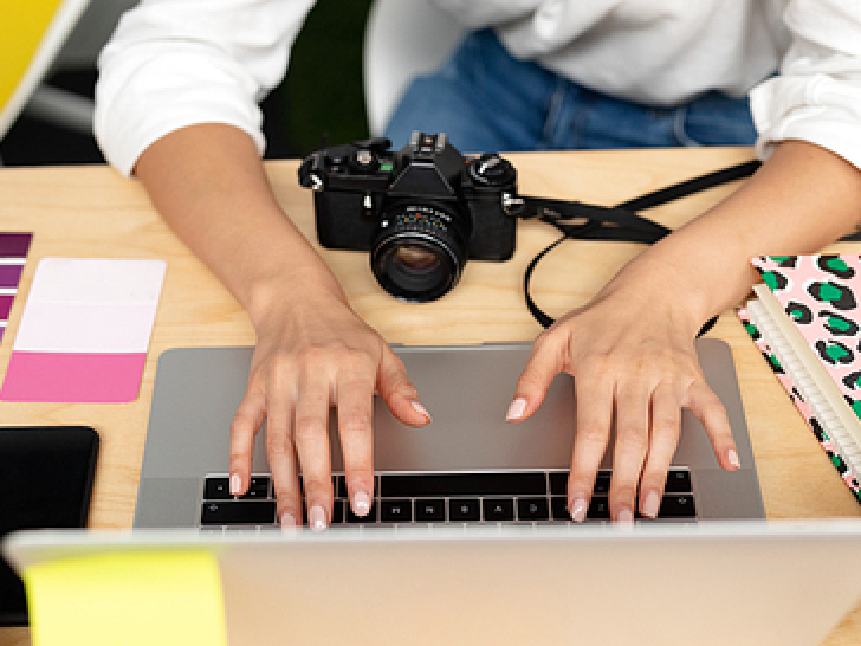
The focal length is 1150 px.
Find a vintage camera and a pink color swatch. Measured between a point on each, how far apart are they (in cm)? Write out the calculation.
Vintage camera: pixel (415, 209), depth ~ 67.4 cm
Pink color swatch: pixel (83, 332), depth ~ 70.1 cm
Gap across the image ~ 21.4 cm
Depth gap = 70.1 - 67.4 = 2.7 cm
Distance = sqrt(gap across the image**2 + depth gap**2) = sqrt(21.4**2 + 2.7**2) = 21.6 cm
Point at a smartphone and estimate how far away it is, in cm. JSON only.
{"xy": [15, 505], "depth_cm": 61.8}
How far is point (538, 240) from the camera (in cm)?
74.2
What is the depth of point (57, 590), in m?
0.444
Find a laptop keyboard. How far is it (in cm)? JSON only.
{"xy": [443, 502], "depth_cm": 59.4}
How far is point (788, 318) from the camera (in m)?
0.662
